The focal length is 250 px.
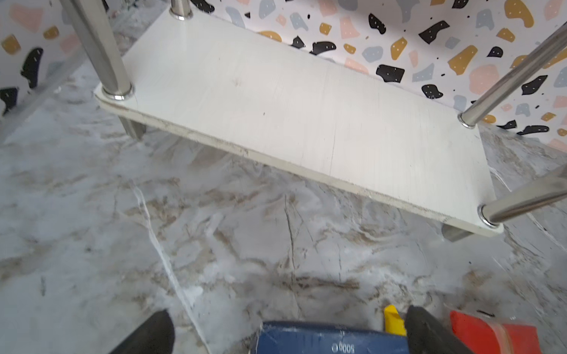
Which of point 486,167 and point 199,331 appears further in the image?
point 486,167

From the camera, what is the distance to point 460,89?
52.4cm

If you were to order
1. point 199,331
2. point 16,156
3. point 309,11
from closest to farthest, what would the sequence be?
point 199,331
point 16,156
point 309,11

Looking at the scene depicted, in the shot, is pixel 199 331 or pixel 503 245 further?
pixel 503 245

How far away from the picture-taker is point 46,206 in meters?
0.275

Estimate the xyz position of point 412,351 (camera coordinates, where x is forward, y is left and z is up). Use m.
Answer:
(0.088, -0.046, -0.058)

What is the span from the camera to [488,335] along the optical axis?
0.829 ft

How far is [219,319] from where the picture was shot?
10.13 inches

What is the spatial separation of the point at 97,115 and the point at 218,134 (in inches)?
7.04

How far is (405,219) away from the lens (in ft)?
1.190

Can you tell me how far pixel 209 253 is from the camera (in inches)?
11.25

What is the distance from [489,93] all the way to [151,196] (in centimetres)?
46.8

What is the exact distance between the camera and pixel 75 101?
341 millimetres

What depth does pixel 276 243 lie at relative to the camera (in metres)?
0.306

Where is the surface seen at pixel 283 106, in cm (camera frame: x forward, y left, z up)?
(32.6, 0.0, 8.3)

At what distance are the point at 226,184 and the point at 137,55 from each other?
178 mm

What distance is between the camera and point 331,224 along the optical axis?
13.12 inches

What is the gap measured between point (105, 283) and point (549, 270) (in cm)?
59.4

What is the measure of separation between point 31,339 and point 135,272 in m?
0.086

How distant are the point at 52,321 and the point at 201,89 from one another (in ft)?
0.834

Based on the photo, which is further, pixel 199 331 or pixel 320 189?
pixel 320 189

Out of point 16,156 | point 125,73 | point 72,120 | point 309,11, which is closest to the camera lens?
point 125,73

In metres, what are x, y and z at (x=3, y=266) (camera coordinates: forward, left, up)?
(0.243, 0.259, -0.077)
